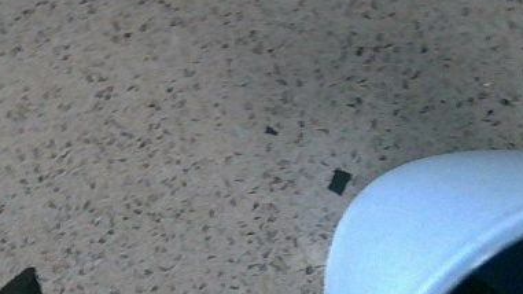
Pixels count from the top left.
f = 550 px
Q1. Depth reading at the spot seen at x=393, y=263? No need to be exact. Write numbers in words.
A1. Eight centimetres

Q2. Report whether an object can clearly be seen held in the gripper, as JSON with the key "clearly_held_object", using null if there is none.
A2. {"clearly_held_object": null}

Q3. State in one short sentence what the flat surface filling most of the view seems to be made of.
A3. It seems to be made of speckled stone or terrazzo.

Q4. Side offset from my fingertips to the spot seen at x=393, y=263? No need to be exact. Write numbers in words.
A4. Right by two centimetres

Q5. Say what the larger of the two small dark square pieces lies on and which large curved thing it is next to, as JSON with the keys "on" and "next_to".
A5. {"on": "speckled surface", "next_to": "smooth pale bluish-white curved object"}

